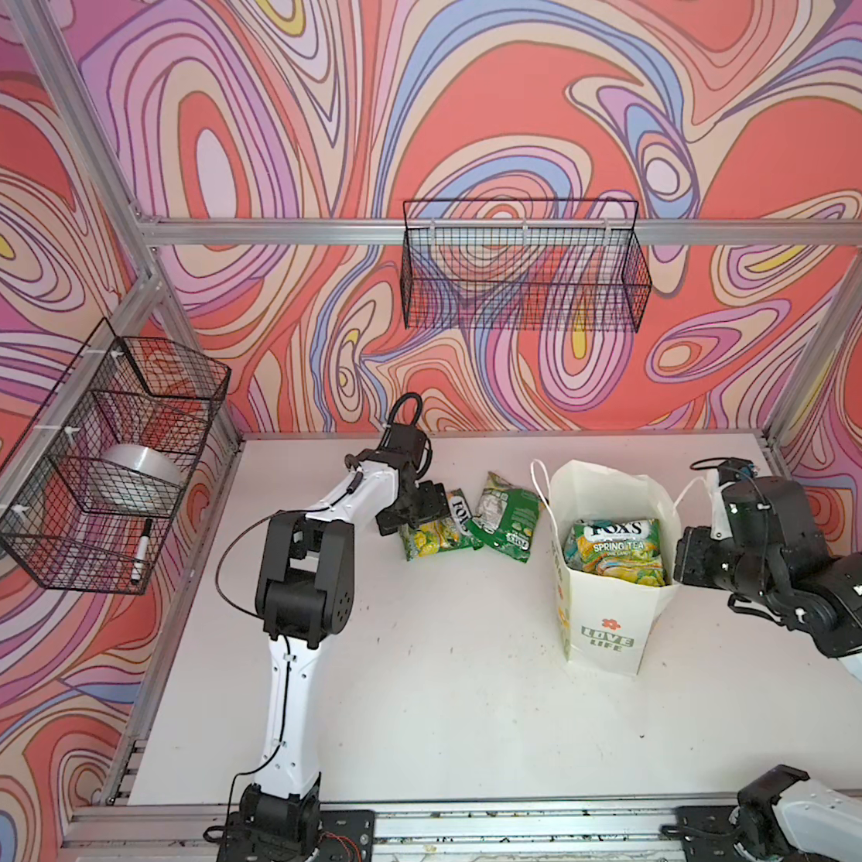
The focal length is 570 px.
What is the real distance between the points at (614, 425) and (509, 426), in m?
0.236
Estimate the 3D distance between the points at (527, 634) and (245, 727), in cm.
45.8
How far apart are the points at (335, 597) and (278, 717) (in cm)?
15.4
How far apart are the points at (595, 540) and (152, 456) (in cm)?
61.3
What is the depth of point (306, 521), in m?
0.640
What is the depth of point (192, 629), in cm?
94.5
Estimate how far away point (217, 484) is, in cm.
120.8
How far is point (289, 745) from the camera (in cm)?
63.4
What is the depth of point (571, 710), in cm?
86.5
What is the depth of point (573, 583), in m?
0.747
